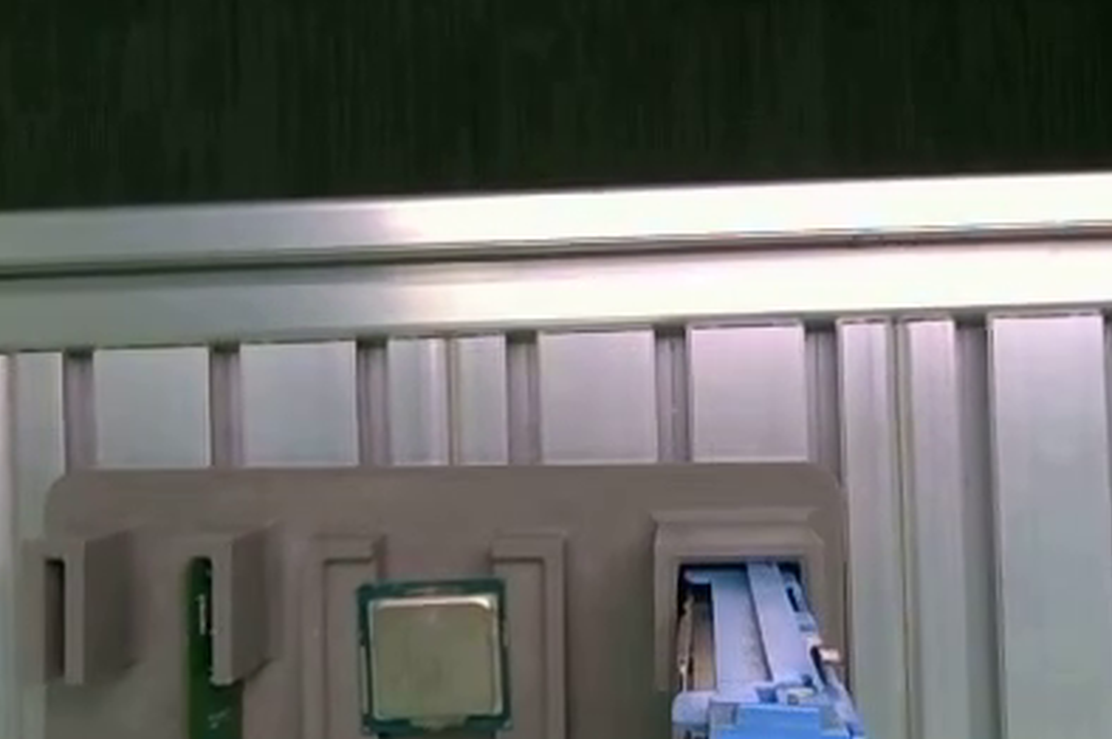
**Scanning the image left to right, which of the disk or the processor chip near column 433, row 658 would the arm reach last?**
The disk

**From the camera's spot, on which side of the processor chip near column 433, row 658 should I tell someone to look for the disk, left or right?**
Right

